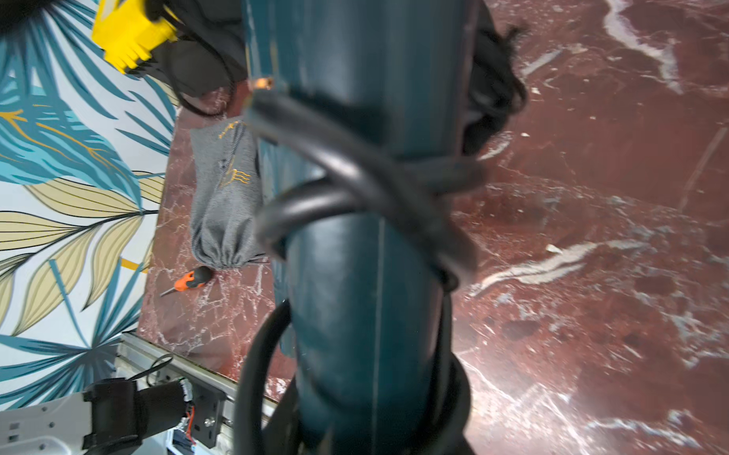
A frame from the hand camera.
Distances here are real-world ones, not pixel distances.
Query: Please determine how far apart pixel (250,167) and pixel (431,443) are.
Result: 34.7 centimetres
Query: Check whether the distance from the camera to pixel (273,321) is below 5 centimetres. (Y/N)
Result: N
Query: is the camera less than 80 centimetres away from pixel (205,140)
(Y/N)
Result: Y
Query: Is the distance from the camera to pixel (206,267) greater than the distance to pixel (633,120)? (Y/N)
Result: Y
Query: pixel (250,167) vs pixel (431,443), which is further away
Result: Pixel (250,167)
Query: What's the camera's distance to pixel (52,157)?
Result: 52.3 centimetres
